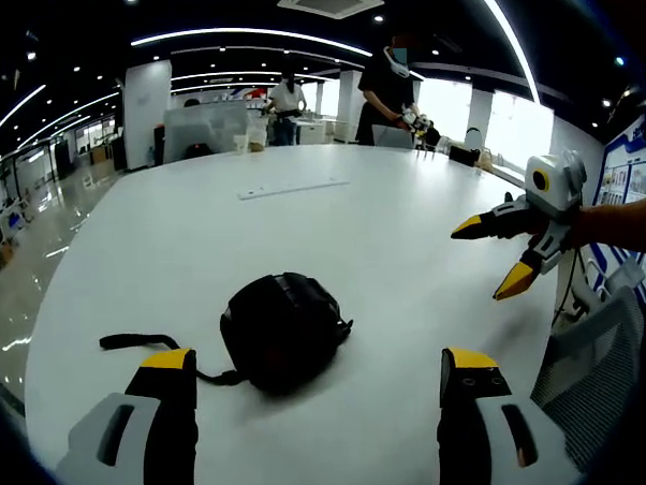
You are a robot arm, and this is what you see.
The camera sees point (143,344) at a depth of 161 millimeters.
In the depth comparison of point (204,222) and point (502,127), the closer one is point (204,222).
Point (275,411) appears at a camera distance of 142 millimeters.
The straight-line distance between point (143,344) and point (204,222) is 264 millimeters.
